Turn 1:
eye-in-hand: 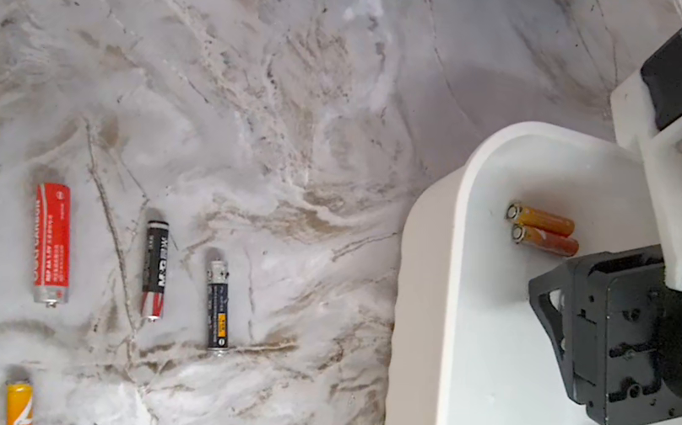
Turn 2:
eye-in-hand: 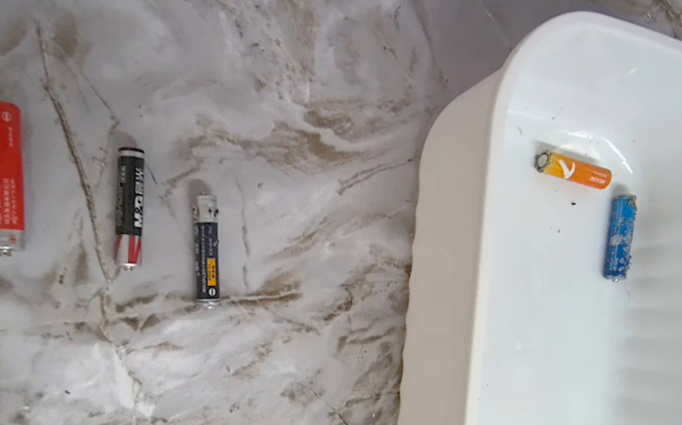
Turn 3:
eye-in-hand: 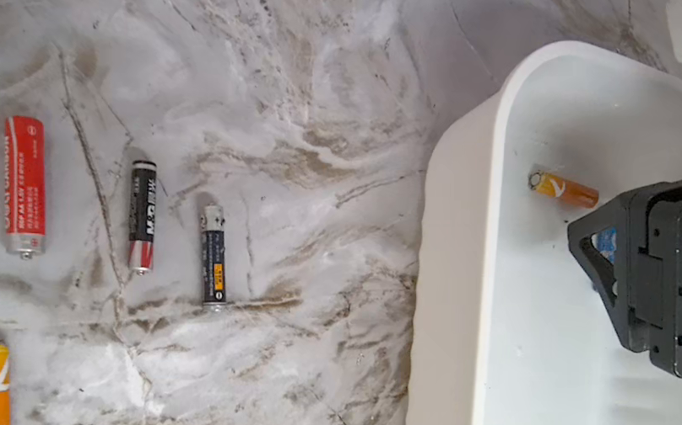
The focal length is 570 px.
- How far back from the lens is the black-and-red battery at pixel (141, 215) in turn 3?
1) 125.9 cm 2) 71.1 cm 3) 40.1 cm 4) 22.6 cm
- 4
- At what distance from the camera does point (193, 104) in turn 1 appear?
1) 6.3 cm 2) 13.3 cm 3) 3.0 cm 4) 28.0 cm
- 4
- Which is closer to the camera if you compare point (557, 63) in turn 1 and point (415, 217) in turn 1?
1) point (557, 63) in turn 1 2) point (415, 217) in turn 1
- 2
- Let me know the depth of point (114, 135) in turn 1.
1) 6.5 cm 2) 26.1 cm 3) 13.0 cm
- 2
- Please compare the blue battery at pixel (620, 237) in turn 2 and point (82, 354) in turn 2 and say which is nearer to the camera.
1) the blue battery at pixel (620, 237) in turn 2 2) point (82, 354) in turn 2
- 2
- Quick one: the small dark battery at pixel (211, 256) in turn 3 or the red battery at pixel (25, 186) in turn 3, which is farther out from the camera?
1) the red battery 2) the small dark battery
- 2
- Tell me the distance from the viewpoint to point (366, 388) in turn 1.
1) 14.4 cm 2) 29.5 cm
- 2
